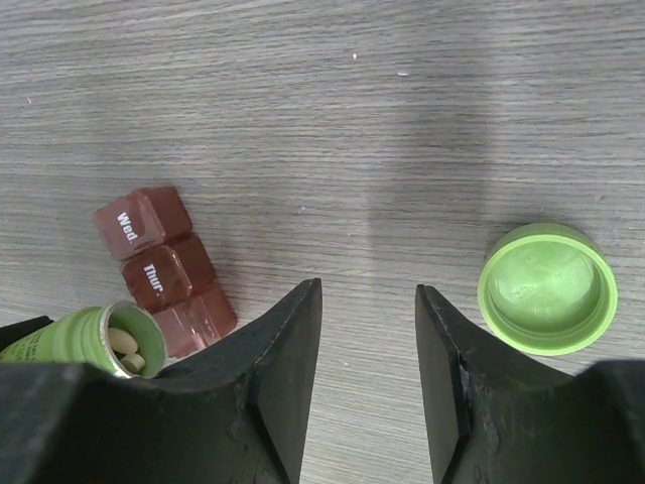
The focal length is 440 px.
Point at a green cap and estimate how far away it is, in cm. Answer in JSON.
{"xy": [547, 284], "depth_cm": 17.4}
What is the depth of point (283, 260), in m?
0.217
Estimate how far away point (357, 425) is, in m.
0.232
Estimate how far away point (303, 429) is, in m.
0.117
